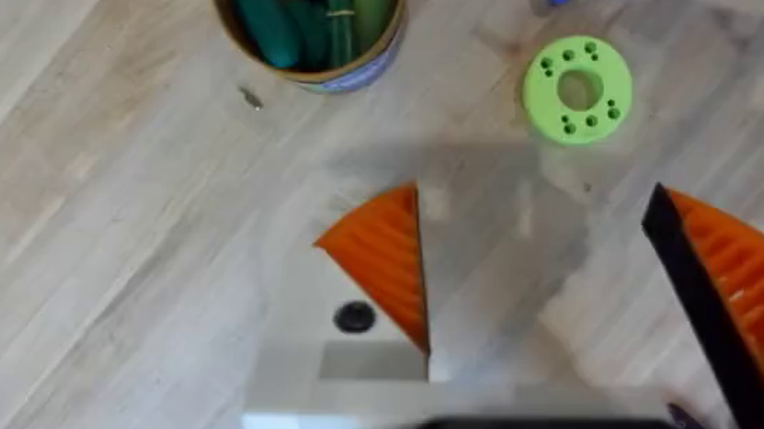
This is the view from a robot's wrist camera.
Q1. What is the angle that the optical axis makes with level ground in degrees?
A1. 85°

